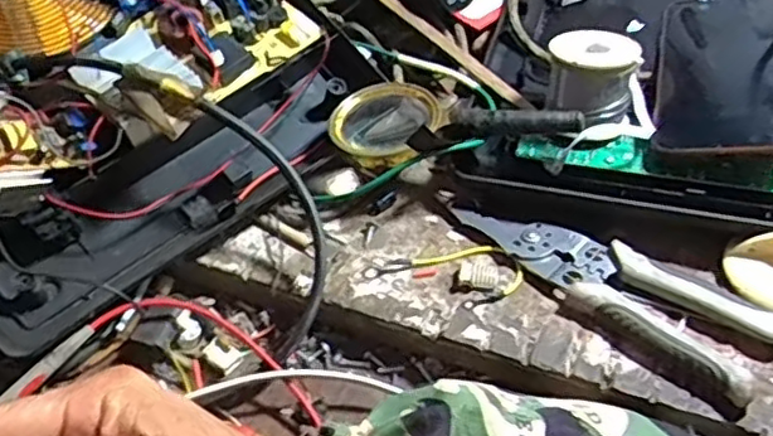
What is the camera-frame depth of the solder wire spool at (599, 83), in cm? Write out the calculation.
Opposite edges: (547, 51), (642, 51)
Actual span parallel to the image plane ≈ 6.0 cm
Span in the image = 642 - 547 = 95 px
Focal length ≈ 760 px
Depth = focal length × actual span / span in the image = 760 × 6.0 / 95 = 48.0 cm
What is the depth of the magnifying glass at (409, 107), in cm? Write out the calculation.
Opposite edges: (350, 154), (579, 112)
Actual span parallel to the image plane ≈ 14.0 cm
Span in the image = √((579 - 350)² + (154 - 112)²) = 233 px
Depth = focal length × actual span / span in the image = 760 × 14.0 / 233 = 45.7 cm
